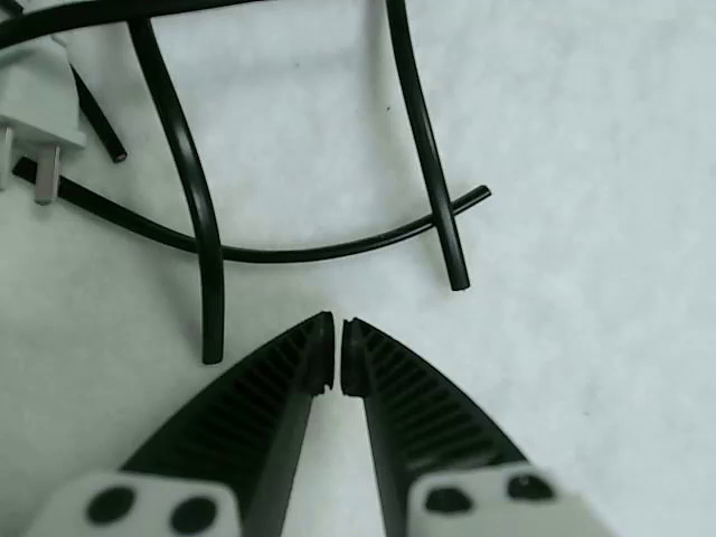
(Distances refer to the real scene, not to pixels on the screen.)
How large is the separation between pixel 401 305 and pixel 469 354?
2.2 cm

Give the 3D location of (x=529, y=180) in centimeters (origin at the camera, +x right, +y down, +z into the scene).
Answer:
(4.9, -2.2, 14.0)

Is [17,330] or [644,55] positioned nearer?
[17,330]

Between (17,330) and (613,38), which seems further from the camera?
(613,38)

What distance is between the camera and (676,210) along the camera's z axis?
14.4 cm

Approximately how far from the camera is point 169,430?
9.1cm

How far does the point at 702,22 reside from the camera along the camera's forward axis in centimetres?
15.0

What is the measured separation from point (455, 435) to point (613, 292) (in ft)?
0.249

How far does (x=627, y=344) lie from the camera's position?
0.456ft

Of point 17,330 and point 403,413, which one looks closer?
point 403,413

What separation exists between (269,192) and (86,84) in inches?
2.16

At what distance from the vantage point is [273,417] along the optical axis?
0.311ft

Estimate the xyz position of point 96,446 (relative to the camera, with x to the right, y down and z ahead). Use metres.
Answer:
(-0.062, 0.045, 0.125)

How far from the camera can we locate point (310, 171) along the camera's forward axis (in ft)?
0.444

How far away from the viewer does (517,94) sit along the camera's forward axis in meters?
0.142

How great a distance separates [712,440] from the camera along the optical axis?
0.139m

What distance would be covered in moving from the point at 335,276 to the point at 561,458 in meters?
0.076

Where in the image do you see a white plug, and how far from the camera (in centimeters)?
(40, 116), 11.5 centimeters
